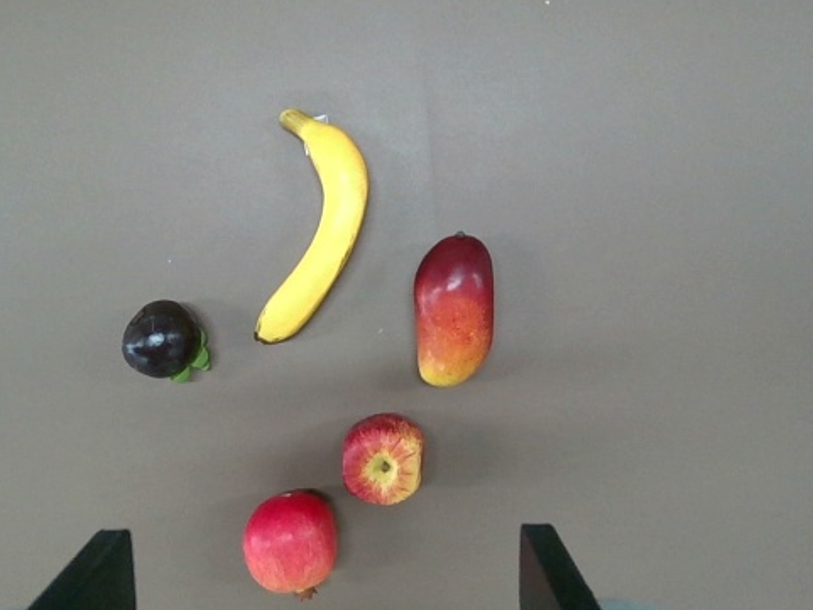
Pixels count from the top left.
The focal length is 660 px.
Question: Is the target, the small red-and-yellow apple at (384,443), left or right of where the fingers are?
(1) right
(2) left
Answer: 1

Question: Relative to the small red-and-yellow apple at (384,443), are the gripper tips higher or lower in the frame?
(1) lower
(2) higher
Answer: 1

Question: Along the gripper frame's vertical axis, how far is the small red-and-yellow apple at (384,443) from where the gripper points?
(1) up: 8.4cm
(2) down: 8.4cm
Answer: 2

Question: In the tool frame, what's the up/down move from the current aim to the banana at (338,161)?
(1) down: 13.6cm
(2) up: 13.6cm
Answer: 2

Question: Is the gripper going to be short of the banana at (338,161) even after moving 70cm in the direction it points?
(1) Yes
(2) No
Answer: 2

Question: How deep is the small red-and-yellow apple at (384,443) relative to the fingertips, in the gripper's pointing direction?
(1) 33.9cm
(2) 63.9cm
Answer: 1

